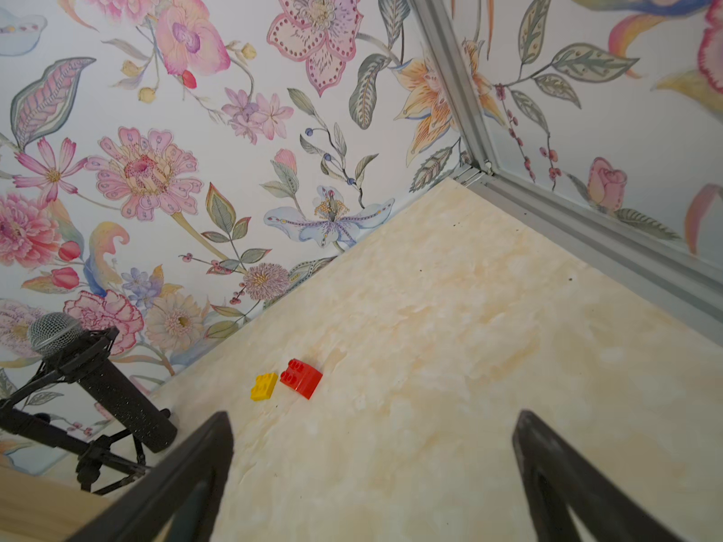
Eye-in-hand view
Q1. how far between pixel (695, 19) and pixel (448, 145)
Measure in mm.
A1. Around 391 millimetres

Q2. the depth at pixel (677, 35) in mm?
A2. Around 195 millimetres

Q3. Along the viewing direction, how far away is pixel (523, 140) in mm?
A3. Around 419 millimetres

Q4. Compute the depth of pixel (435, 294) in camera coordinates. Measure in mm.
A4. Around 383 millimetres

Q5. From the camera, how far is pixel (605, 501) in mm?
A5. Around 62 millimetres

